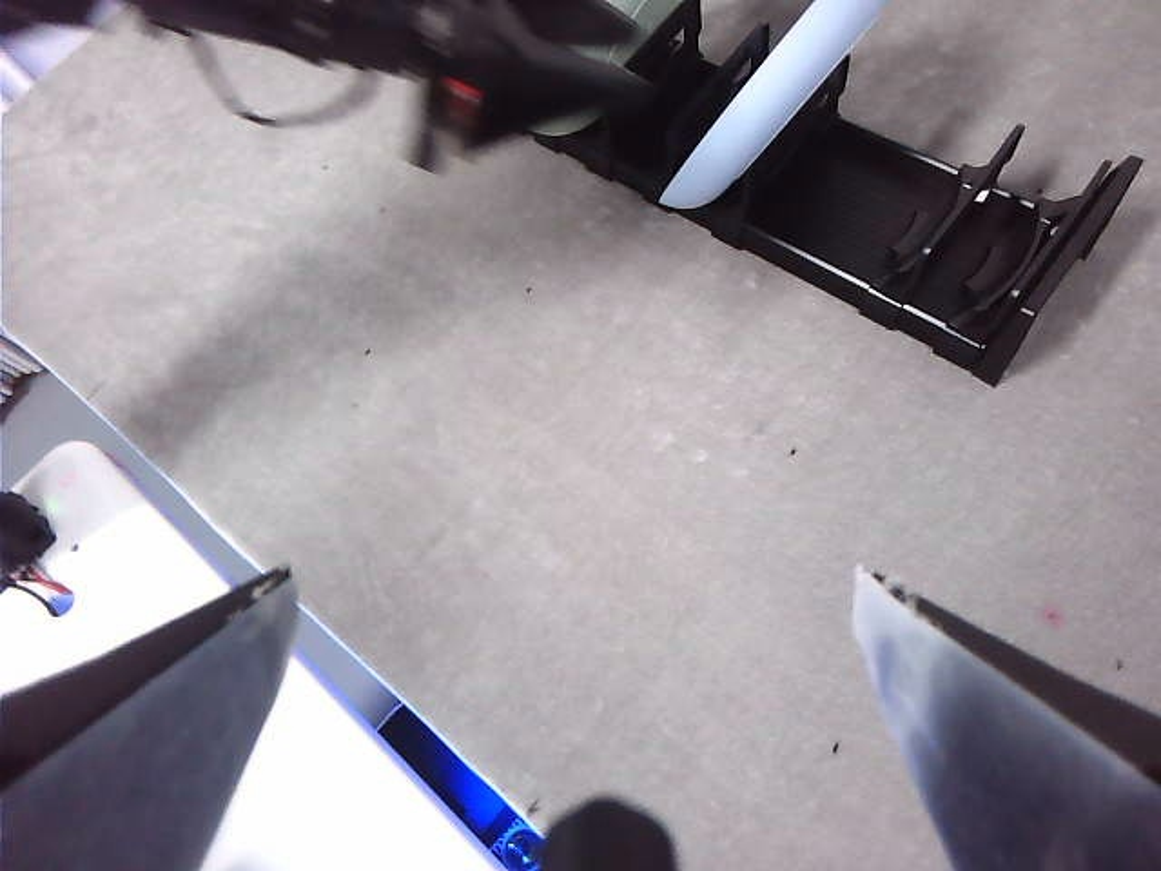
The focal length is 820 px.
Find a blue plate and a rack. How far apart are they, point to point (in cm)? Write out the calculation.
Blue plate: pixel (773, 82), depth ≈ 37.8 cm
Rack: pixel (887, 207), depth ≈ 54.2 cm
Difference across the image ≈ 11.2 cm
Depth difference = 54.2 - 37.8 = 16.4 cm
Distance = √(difference across the image² + depth difference²) = √(11.2² + 16.4²) = 19.9 cm
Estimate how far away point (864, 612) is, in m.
0.135
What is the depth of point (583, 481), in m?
0.510
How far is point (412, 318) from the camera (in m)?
0.582
